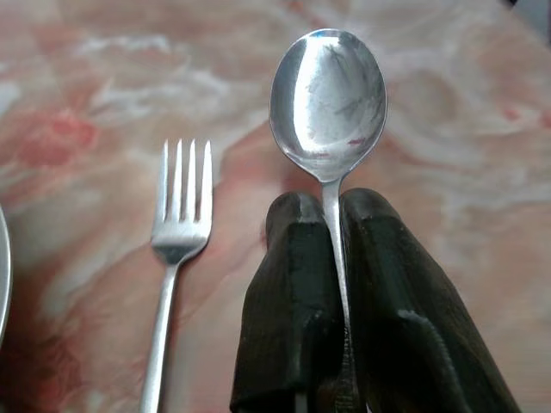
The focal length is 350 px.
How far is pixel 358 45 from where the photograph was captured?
4.77 inches

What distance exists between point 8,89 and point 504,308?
0.817 feet

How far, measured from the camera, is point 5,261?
9.9 cm

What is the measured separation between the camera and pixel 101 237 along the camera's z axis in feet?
0.424

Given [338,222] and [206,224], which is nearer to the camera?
[338,222]

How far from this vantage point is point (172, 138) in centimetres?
16.5

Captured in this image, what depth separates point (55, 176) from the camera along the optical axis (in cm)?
14.7

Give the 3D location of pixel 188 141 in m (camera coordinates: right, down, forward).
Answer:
(-0.041, -0.030, 0.164)

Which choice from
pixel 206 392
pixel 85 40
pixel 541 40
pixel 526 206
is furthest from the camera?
pixel 541 40

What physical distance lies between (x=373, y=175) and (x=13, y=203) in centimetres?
15.2

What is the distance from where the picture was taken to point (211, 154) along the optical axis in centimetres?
15.9

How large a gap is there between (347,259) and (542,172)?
0.151 meters

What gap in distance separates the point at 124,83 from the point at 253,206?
11.3 centimetres

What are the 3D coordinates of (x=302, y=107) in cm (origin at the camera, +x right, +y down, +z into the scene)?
(1.0, -3.5, 12.2)

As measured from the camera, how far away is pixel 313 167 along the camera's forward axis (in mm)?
121

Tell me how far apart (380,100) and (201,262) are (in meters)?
0.086

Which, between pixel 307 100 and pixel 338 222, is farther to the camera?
pixel 307 100

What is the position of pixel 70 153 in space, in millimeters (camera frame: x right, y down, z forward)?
(-93, -24, 155)

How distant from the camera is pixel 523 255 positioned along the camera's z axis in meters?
0.138

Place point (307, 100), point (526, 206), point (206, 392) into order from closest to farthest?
point (206, 392) → point (307, 100) → point (526, 206)

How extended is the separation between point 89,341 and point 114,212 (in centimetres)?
5.0

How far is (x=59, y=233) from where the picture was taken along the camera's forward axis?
13.0cm

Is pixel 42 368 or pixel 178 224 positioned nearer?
pixel 42 368
